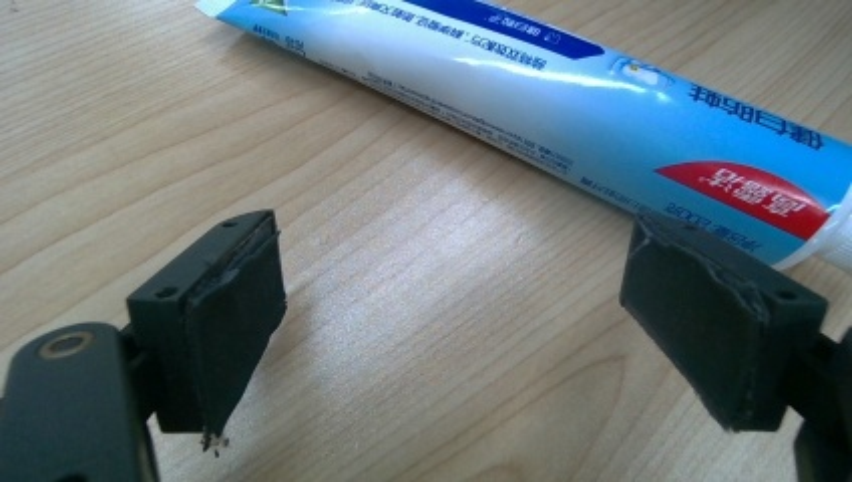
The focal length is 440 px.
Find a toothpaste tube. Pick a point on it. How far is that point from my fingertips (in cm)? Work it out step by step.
Where the fingertips would meet: at (464, 248), depth ≈ 11.2 cm
Toothpaste tube: at (682, 153), depth ≈ 10.8 cm
Forward = object depth − fingertip depth = 10.8 − 11.2 = -0.4 cm
Right of the fingertips ≈ 5.4 cm
Down from the fingertips ≈ -2.4 cm
Straight-line distance = √(forward² + right² + down²) = √((-0.4)² + 5.4² + (-2.4)²) = 5.9 cm
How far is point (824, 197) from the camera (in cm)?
10.0
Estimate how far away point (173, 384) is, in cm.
6.6
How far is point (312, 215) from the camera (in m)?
0.126
